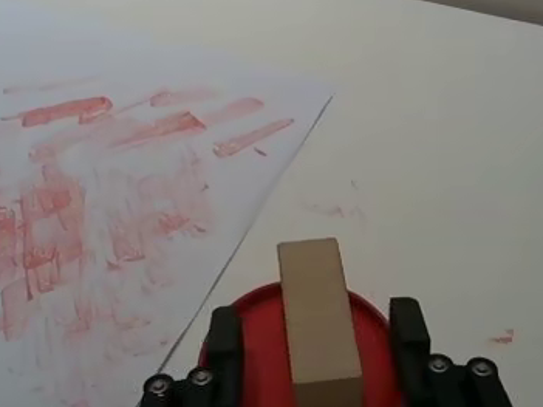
> Tell me which of the stamp at x=321, y=331 and the paper at x=37, y=201 is more distant from the lens.
the paper
> i need the depth for the point at x=254, y=211
(Unit: cm)
around 24.6cm
> How far does the camera sit from the point at x=122, y=183? (Unit: cm)
around 25.8cm
> What depth would a depth sensor at the camera report for the point at x=150, y=2? (Unit: cm)
around 35.9cm
